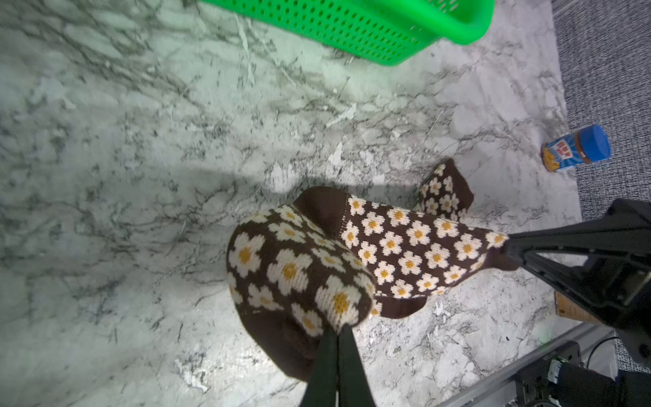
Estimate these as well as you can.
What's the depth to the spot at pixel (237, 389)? 17.1 cm
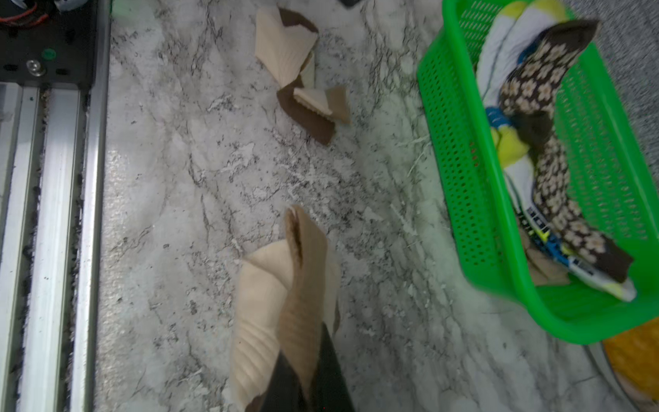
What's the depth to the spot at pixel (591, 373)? 40.0 cm
